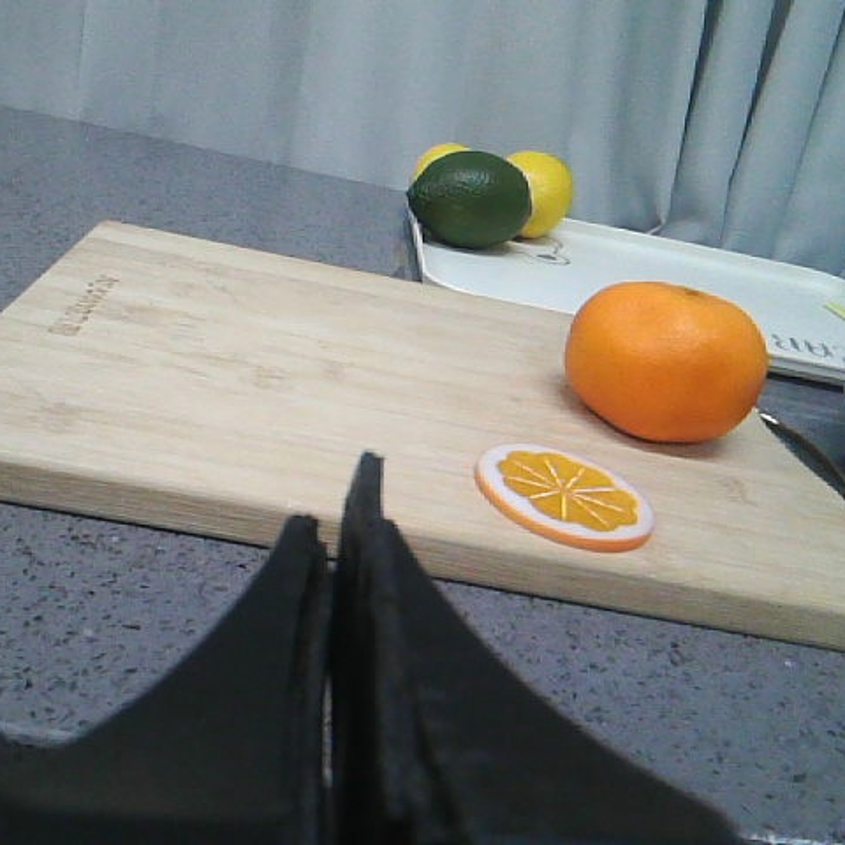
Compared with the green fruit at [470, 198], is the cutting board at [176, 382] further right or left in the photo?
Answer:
left
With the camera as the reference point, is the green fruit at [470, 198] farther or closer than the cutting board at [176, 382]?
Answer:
farther
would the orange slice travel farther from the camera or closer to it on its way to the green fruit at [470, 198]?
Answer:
farther
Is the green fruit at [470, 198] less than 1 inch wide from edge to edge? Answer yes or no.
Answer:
no
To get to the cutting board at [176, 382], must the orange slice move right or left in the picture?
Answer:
left
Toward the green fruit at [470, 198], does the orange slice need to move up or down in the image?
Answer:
up
